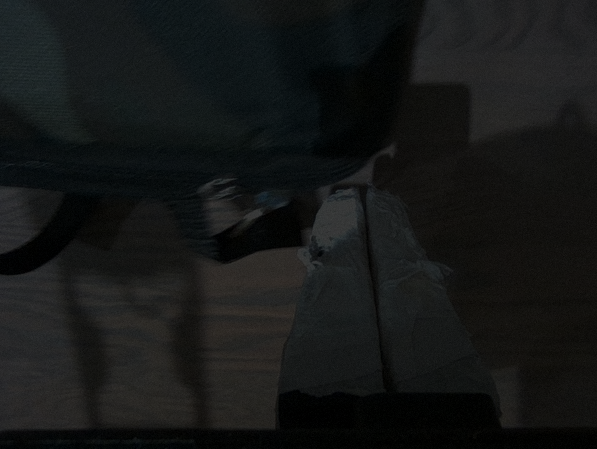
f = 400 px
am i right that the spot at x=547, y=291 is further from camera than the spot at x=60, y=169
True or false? true
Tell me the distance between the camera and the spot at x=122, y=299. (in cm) 33.7 centimetres
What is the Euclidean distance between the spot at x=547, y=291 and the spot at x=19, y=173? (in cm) 33.2 centimetres
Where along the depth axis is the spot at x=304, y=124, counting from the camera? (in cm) 11.8 centimetres
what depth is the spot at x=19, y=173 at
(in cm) 13.5 centimetres
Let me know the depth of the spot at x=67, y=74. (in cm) 12.0 centimetres
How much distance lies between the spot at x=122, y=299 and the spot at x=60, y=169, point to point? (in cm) 23.0 centimetres
